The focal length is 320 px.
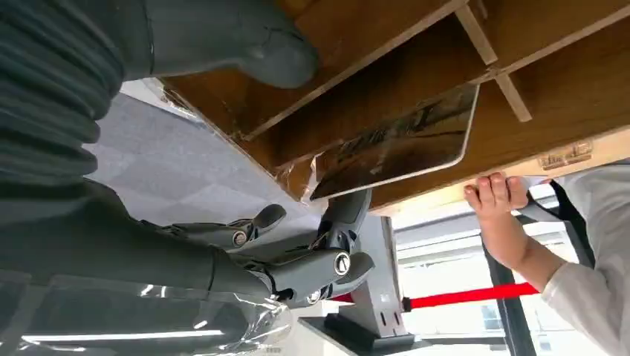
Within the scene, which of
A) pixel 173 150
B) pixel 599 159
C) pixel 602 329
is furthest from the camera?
pixel 173 150

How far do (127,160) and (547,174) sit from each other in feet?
6.588

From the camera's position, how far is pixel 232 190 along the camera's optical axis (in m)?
2.310

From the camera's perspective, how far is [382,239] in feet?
4.634

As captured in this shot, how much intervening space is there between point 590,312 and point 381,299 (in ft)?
2.204

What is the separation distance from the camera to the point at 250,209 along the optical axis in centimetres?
267.3

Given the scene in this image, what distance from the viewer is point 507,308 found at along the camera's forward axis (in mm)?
2803

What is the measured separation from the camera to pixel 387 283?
1.289 metres

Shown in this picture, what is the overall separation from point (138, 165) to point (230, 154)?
576 mm

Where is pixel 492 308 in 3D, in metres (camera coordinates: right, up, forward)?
(1.772, -1.282, 3.193)

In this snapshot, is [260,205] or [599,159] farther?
[260,205]

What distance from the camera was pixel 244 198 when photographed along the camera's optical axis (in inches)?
96.45

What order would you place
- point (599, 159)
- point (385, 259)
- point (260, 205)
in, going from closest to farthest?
point (599, 159)
point (385, 259)
point (260, 205)

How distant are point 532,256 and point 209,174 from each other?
1811 millimetres

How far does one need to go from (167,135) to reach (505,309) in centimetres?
302.9

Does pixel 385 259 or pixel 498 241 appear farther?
pixel 385 259

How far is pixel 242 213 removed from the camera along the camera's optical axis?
2.735m

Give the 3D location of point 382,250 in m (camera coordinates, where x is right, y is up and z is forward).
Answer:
(0.285, -0.298, 1.370)

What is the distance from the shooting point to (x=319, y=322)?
3.812ft

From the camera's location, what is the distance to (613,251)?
2.139ft

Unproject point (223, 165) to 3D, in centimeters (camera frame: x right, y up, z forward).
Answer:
(-56.6, 9.6, 197.4)

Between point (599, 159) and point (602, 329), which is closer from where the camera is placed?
point (599, 159)

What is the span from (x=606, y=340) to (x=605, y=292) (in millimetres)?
89
